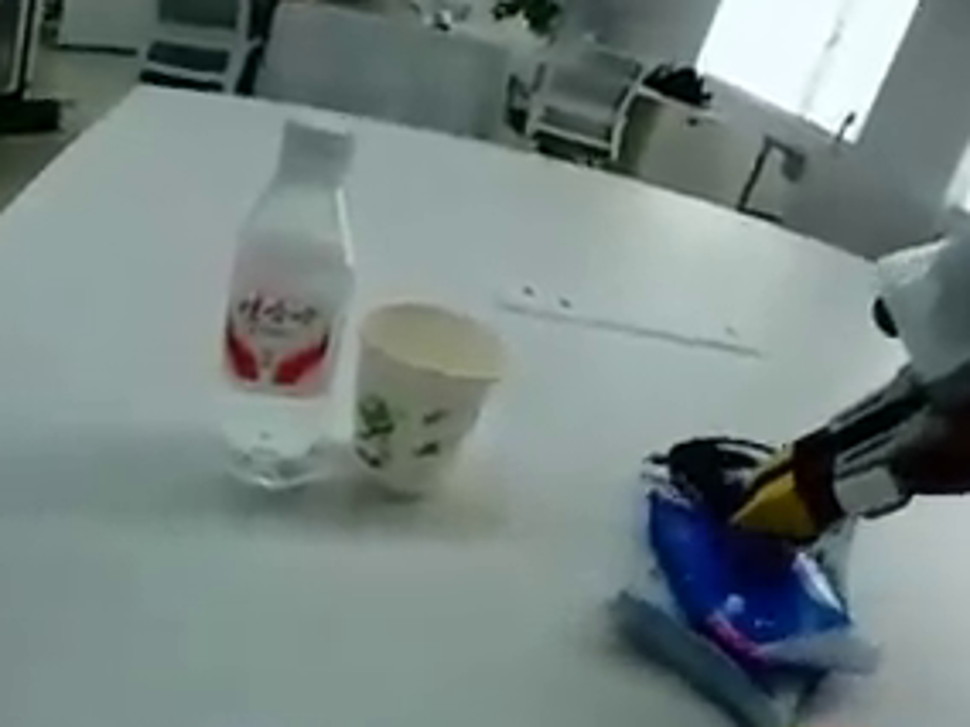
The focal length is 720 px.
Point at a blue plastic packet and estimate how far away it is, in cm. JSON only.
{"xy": [736, 602], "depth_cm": 34.3}
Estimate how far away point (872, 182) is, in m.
2.990
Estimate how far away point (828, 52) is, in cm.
329.3
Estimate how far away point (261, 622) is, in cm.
27.2
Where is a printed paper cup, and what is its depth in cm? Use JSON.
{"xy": [421, 397], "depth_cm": 32.5}
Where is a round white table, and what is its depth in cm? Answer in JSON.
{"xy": [25, 616], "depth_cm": 22.4}
